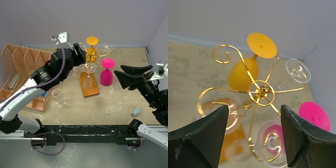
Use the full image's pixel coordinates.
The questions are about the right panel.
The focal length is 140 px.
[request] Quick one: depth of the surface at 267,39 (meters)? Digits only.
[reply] 0.333
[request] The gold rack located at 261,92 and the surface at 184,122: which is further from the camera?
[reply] surface at 184,122
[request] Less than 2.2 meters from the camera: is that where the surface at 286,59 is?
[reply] Yes
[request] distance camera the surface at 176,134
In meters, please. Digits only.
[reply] 0.076
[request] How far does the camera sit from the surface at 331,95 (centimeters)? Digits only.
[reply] 73.8
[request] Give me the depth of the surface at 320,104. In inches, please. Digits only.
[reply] 31.6
